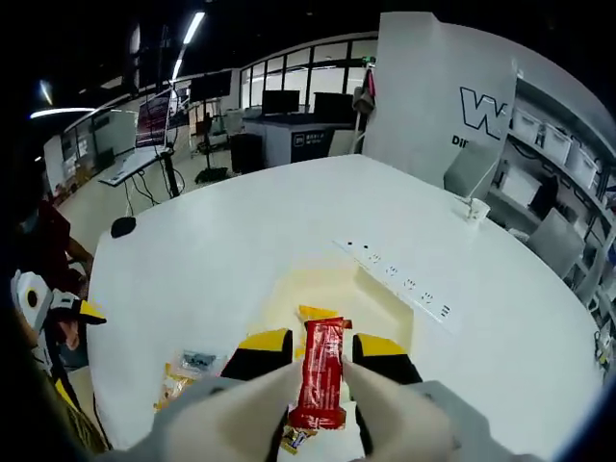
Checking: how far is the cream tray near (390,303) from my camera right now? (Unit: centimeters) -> Roughly 27.7 centimeters from the viewpoint.
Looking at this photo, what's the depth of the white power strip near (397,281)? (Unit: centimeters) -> 33.6 centimeters, roughly.
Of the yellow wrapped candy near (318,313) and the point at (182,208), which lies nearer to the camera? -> The closer one is the yellow wrapped candy near (318,313).
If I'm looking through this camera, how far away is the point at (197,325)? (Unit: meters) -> 0.236 meters.
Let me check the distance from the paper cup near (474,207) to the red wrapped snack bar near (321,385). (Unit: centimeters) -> They're about 66.4 centimeters apart.
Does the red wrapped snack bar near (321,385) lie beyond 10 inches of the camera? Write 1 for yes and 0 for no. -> 0
